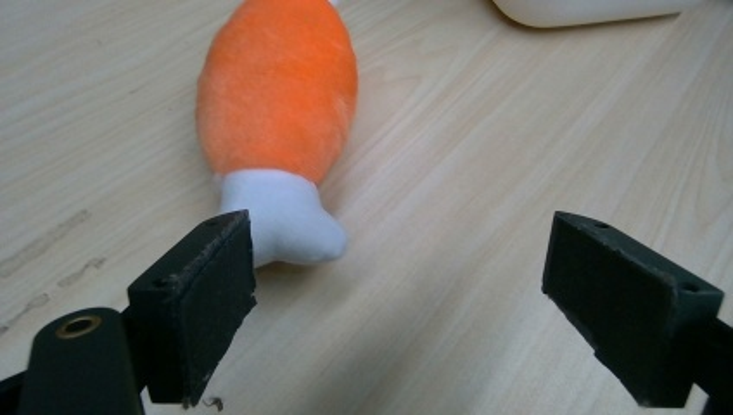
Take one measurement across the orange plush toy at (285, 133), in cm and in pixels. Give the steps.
Actual span ≈ 6.1 cm
Edges: (199, 133), (346, 133)
Apparent span = 346 - 199 = 147 px
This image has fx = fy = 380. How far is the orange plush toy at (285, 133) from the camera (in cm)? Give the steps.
Depth = focal length · actual span / apparent span = 380 · 6.1 / 147 = 15.8 cm
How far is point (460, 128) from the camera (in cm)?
21.1
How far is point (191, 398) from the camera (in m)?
0.067
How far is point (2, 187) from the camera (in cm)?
17.7
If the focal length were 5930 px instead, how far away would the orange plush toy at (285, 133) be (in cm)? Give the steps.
Depth = focal length · actual span / apparent span = 5930 · 6.1 / 147 = 246.1 cm
